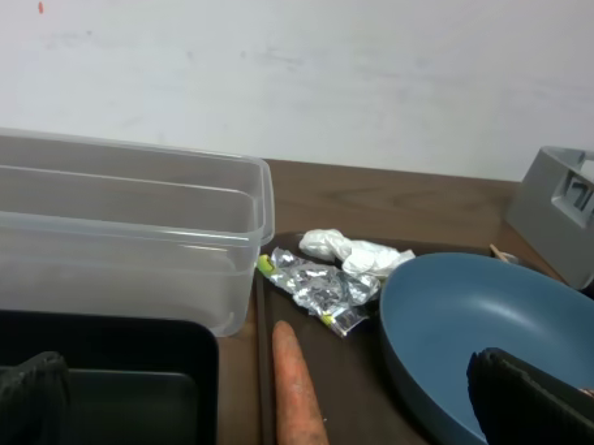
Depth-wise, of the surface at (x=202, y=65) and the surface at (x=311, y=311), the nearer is the surface at (x=311, y=311).
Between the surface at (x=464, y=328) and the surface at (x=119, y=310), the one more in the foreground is the surface at (x=119, y=310).
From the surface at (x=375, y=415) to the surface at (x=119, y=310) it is 0.185 metres.
